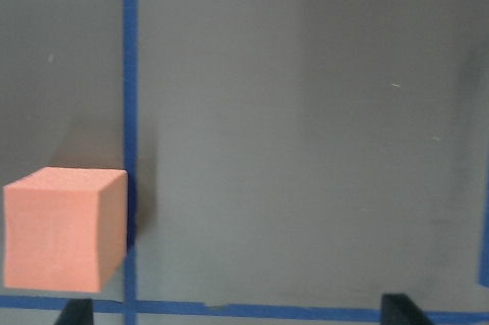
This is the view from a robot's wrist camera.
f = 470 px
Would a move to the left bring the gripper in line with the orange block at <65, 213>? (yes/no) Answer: yes
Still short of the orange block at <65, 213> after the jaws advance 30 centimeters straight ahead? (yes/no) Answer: no
